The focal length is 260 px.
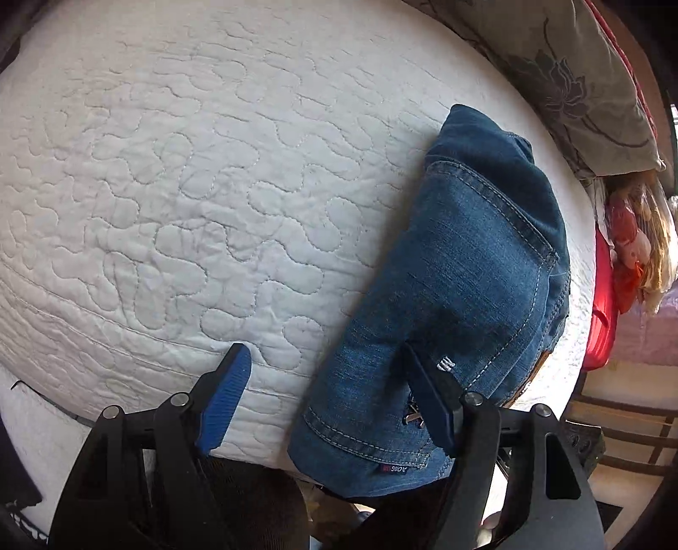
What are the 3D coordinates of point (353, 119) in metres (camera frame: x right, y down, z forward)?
(0.015, -0.093, 0.132)

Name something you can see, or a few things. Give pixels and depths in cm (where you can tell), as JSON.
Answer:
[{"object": "grey floral pillow", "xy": [571, 76]}, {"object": "folded blue jeans", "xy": [458, 270], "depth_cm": 10.0}, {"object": "white quilted mattress", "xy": [169, 169], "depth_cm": 9.5}]

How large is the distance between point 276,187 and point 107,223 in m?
0.084

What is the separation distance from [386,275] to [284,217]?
5.3 cm

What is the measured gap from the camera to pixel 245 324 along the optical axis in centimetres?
11.2

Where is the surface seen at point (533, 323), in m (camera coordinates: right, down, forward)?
(0.099, 0.022, 0.095)

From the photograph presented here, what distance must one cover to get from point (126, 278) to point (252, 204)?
0.067 meters

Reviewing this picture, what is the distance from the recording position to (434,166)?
0.116 metres

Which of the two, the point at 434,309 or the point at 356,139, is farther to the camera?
the point at 356,139

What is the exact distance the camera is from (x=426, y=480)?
11.2 cm

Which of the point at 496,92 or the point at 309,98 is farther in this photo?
the point at 496,92

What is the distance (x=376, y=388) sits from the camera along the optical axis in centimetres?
10.8

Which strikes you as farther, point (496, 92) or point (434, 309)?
point (496, 92)

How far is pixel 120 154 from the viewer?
87 mm

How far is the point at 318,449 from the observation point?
10.8 cm

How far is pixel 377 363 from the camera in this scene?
109 millimetres

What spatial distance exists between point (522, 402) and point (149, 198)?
0.391 metres

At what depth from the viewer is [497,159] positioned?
0.338ft
